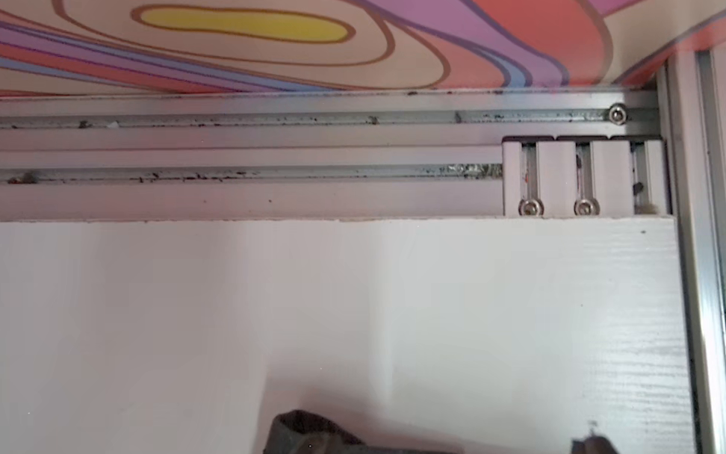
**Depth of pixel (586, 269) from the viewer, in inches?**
I'd say 9.2 in.

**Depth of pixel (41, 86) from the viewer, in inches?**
I'd say 13.6 in.

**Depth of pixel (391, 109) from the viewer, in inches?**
I'd say 11.6 in.

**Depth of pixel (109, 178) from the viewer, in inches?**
I'd say 12.8 in.

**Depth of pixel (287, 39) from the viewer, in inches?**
I'd say 9.8 in.

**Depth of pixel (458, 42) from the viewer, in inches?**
I'd say 9.2 in.

